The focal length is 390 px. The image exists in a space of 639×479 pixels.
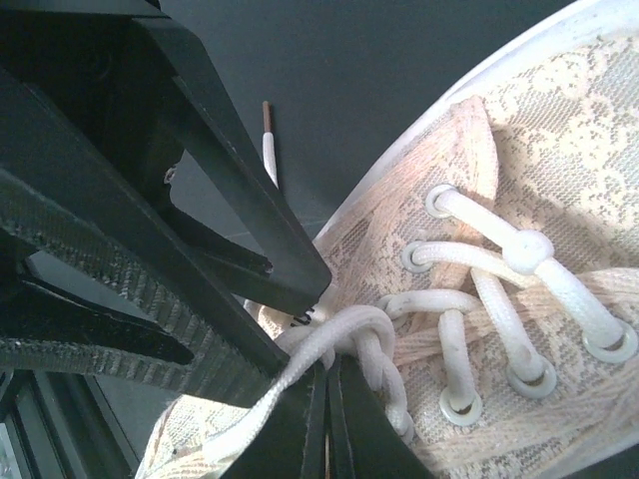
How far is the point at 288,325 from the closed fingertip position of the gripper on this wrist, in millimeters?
18

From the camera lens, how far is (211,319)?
67 mm

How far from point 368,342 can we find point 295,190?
0.110m

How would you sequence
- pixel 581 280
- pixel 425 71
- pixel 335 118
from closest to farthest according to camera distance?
pixel 581 280 → pixel 425 71 → pixel 335 118

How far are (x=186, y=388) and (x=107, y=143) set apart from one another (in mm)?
68

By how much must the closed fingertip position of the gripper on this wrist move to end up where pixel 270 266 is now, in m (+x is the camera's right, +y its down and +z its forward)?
(-0.015, -0.026, 0.011)

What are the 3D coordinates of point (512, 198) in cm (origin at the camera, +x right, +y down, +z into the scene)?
(5.3, -1.1, 10.4)

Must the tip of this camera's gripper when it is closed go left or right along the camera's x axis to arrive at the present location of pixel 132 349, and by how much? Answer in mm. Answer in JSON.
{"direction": "left", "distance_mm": 39}

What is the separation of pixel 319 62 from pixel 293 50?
22mm

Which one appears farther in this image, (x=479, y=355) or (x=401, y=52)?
(x=401, y=52)

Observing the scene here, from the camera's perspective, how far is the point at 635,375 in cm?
7.2

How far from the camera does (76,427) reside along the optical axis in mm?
241

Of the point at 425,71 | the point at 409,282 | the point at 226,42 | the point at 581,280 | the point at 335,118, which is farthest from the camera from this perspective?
the point at 226,42

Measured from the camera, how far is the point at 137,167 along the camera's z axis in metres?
0.103

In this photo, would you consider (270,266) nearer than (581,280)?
No

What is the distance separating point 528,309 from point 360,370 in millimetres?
38

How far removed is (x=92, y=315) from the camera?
0.269 ft

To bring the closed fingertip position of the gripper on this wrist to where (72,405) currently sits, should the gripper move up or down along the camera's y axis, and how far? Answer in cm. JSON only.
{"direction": "down", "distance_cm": 7.3}

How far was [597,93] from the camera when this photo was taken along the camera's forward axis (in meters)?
0.087

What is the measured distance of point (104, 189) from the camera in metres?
0.060

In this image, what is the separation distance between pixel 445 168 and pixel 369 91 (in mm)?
87

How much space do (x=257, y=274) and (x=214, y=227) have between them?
116 mm

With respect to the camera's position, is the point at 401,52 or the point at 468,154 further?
the point at 401,52

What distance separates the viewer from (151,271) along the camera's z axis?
61mm

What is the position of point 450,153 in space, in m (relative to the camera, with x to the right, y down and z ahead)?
(0.035, -0.023, 0.100)

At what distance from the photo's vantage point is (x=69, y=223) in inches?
2.19

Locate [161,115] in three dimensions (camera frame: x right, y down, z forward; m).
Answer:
(-0.037, -0.030, 0.092)
